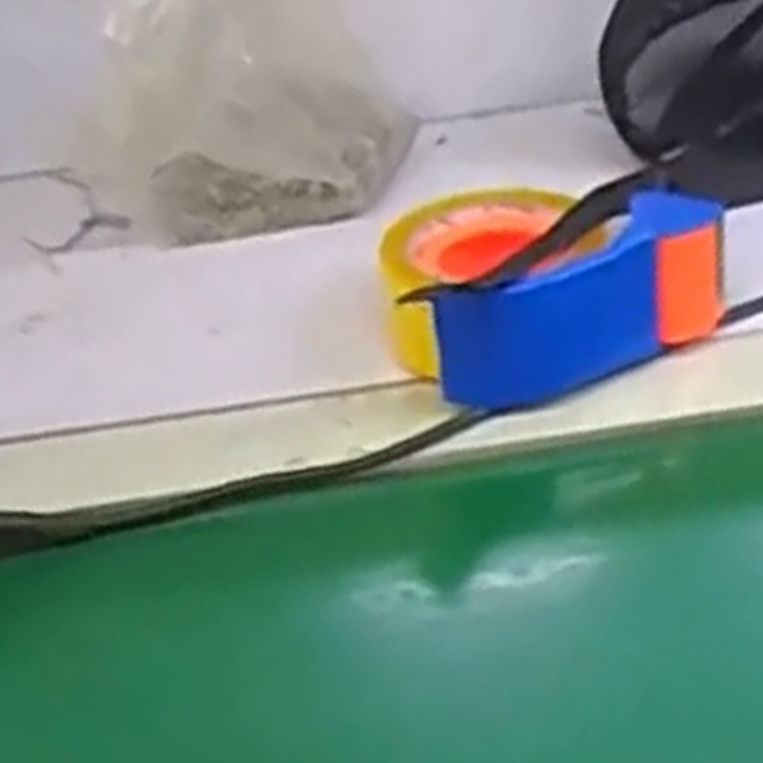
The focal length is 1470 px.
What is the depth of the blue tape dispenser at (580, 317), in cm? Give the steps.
Edge pixels: (436, 367), (723, 246)
Actual size ≈ 14.7 cm
Size in pixels = sqrt((723 - 436)^2 + (367 - 246)^2) = 311 px
Distance = focal length * actual size / size in pixels = 1470 * 14.7 / 311 = 69.5 cm
